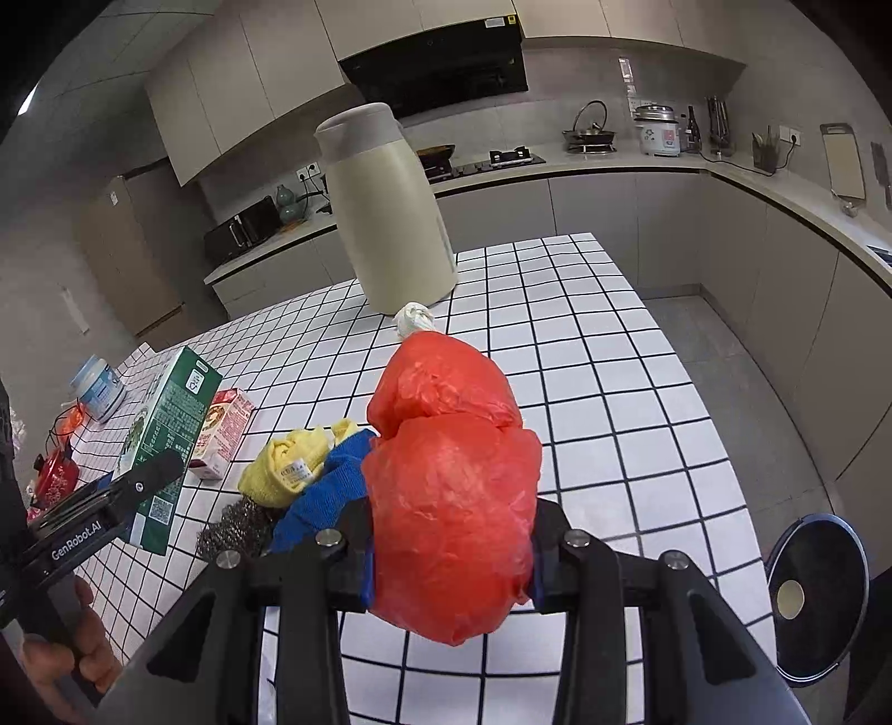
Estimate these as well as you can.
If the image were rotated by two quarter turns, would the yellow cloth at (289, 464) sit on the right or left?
Right.
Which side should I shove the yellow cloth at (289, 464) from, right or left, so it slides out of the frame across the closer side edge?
Right.
